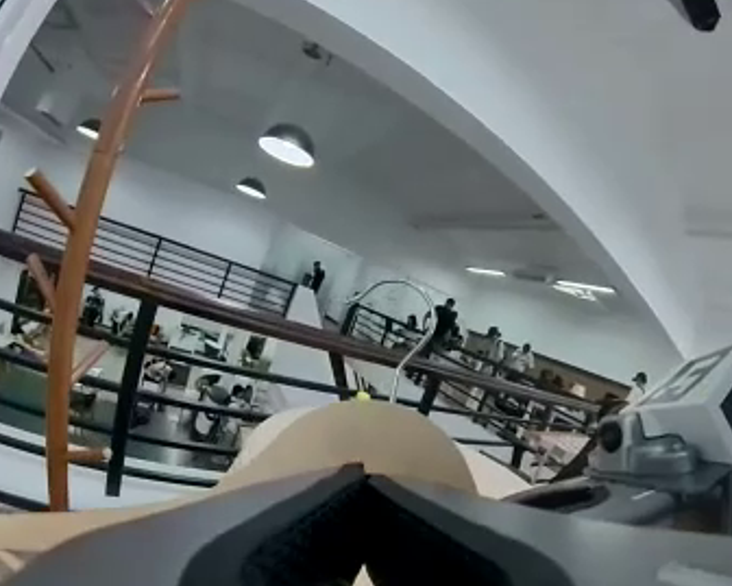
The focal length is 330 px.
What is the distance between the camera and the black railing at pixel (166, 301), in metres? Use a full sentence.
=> Relative to the camera, the black railing at pixel (166, 301) sits at a depth of 1.02m.
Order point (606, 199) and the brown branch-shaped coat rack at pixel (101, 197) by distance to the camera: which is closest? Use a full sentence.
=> Of point (606, 199) and the brown branch-shaped coat rack at pixel (101, 197), the one in front from the camera's view is the brown branch-shaped coat rack at pixel (101, 197).
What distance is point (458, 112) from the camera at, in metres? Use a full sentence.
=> The distance between the lens and point (458, 112) is 1.52m.
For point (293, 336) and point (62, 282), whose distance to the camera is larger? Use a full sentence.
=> Comparing point (62, 282) and point (293, 336), the more distant object is point (293, 336).
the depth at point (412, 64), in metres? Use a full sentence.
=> Point (412, 64) has a depth from the camera of 1.31m.
